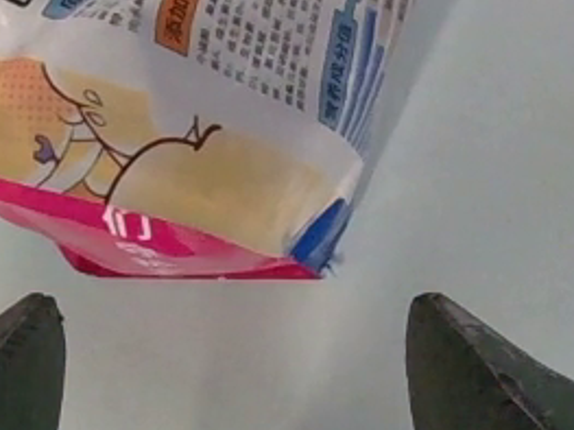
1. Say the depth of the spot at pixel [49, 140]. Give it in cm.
Around 21.5 cm.
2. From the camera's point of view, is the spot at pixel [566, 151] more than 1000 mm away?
No
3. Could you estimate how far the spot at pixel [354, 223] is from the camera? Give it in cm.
Looks like 41.3 cm.
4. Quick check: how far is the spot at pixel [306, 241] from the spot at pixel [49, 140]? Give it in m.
Somewhere around 0.153 m.
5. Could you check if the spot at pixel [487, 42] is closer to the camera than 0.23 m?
No
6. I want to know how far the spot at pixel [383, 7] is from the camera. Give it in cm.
Close to 29.9 cm.
